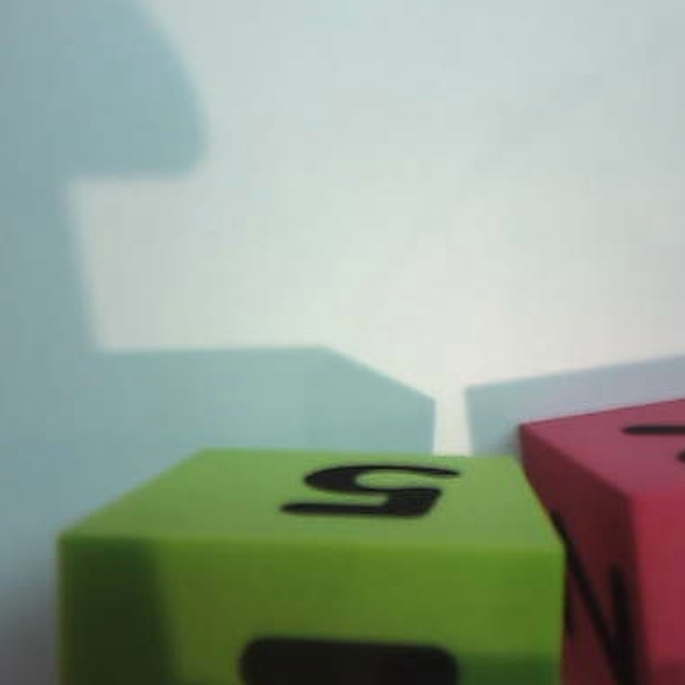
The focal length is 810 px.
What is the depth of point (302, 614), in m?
0.081
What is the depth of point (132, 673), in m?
0.081
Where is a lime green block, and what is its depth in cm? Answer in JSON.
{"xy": [300, 627], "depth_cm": 8.1}
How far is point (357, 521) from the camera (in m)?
0.089
